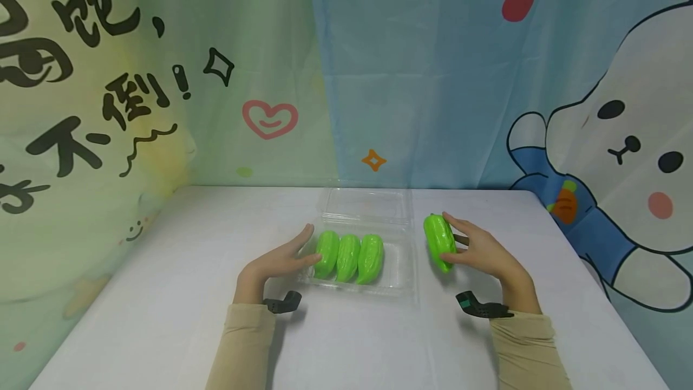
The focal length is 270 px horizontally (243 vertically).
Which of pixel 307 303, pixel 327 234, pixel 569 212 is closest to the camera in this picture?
pixel 307 303

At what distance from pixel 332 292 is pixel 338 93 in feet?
1.478

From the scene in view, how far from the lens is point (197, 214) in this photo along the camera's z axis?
69.0 cm

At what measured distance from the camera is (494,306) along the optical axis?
1.296ft

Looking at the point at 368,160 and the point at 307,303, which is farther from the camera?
the point at 368,160

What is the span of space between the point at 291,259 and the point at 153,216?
435mm

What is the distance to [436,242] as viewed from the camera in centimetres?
50.1

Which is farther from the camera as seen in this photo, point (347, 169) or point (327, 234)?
point (347, 169)

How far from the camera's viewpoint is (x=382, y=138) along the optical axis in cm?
62.7

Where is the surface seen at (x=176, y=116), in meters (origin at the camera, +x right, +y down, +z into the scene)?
(-0.354, -0.194, 0.589)

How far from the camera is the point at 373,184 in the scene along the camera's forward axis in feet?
2.462

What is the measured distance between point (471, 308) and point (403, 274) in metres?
0.164

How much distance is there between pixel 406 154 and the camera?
2.143ft

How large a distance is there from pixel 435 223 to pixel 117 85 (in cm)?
66.2

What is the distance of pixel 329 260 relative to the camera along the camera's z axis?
0.535 m

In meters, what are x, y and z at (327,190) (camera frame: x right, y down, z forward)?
(-0.026, -0.016, 0.735)

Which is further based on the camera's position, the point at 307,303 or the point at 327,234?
the point at 327,234

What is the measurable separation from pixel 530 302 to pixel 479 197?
1.157ft

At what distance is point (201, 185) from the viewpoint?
77.3 cm

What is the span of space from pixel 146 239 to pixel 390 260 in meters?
0.573

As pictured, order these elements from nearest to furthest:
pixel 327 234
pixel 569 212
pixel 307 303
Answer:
1. pixel 307 303
2. pixel 327 234
3. pixel 569 212

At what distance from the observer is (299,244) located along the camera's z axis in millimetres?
519

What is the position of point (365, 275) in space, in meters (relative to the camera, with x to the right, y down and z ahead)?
(0.054, 0.171, 0.512)
